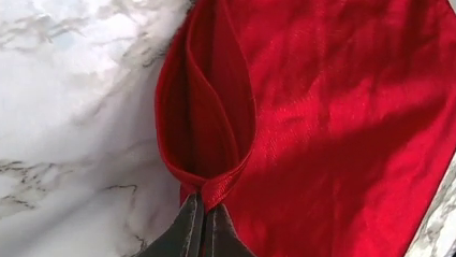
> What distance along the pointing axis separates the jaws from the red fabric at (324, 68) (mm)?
108 millimeters
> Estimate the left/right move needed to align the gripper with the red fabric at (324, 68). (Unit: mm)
60 millimeters right
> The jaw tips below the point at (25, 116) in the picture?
yes
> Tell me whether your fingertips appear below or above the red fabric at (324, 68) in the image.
below
